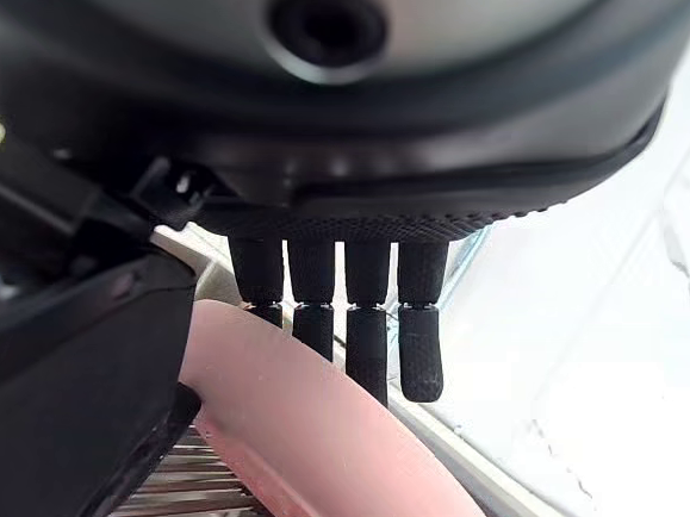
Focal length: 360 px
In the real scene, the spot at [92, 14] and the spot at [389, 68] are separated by 3.3 cm, point to point.
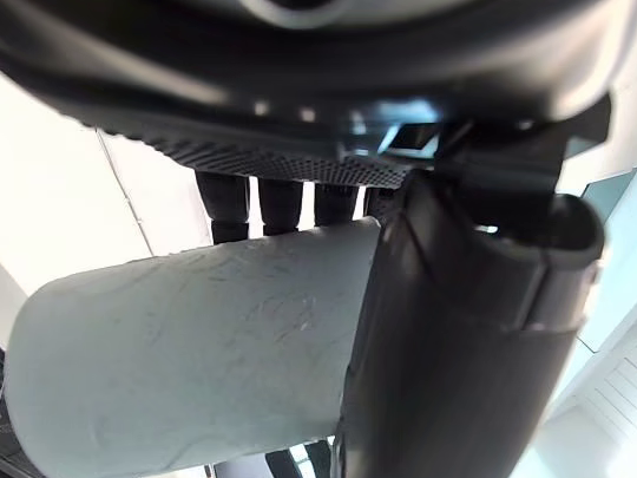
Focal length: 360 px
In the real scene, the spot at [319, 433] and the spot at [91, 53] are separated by 9.0 cm, point to point.
